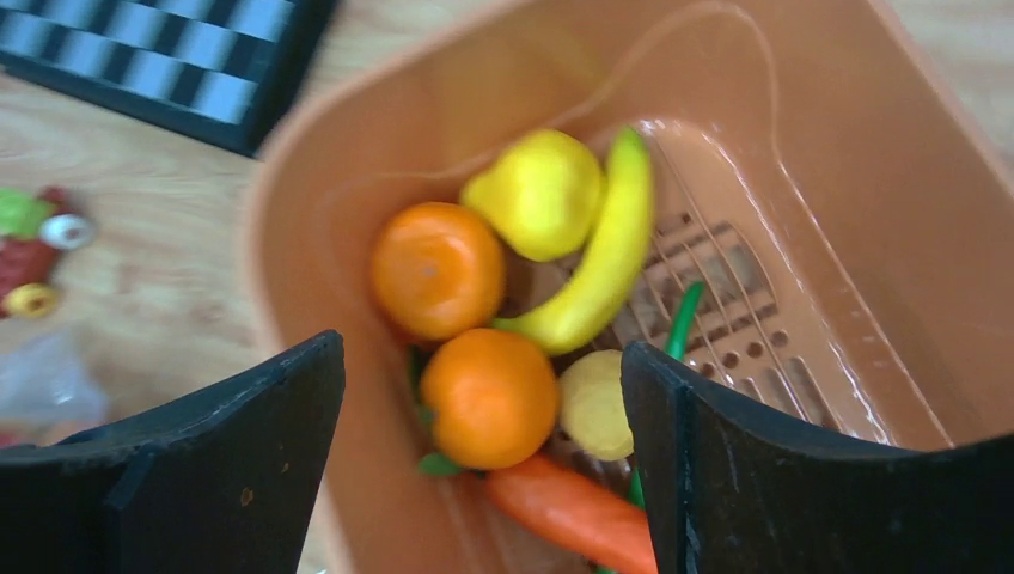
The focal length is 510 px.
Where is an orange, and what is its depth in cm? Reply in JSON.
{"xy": [490, 394], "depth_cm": 26.0}
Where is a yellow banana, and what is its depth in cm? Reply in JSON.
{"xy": [572, 317], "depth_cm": 29.0}
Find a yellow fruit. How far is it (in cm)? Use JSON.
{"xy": [537, 194], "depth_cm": 28.3}
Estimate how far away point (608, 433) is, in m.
0.267
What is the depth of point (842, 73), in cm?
21.7
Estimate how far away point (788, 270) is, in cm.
31.2
